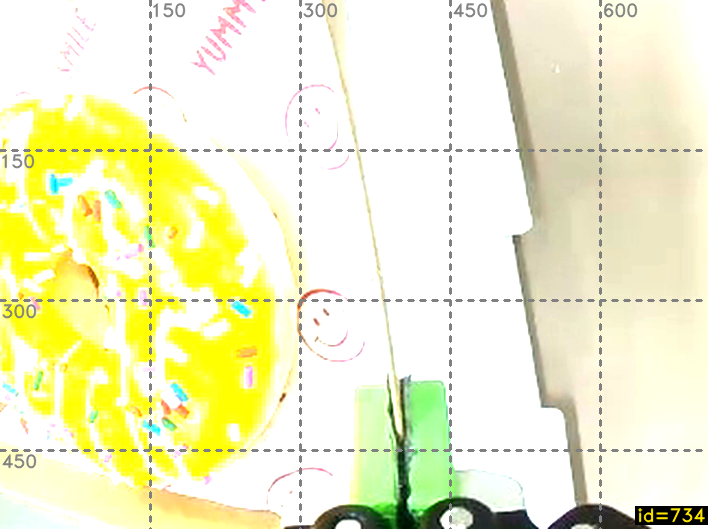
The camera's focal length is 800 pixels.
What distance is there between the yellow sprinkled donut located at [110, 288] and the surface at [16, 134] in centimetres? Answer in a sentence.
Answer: The distance from the yellow sprinkled donut located at [110, 288] to the surface at [16, 134] is 4 cm.
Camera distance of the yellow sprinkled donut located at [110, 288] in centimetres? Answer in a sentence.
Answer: The camera is separated from the yellow sprinkled donut located at [110, 288] by 15 cm.
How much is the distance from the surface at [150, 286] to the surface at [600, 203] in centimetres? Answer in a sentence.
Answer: The segment joining the surface at [150, 286] and the surface at [600, 203] has a length of 29 cm.
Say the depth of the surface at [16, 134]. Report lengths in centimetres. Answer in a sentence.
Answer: The distance between the camera and the surface at [16, 134] comes out to 15 cm.
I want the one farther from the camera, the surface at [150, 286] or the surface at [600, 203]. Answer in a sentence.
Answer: Comparing how far the surface at [150, 286] and the surface at [600, 203] are from the camera, the farther is the surface at [600, 203].
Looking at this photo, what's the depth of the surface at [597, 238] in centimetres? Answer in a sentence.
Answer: The camera sees the surface at [597, 238] at a depth of 39 cm.
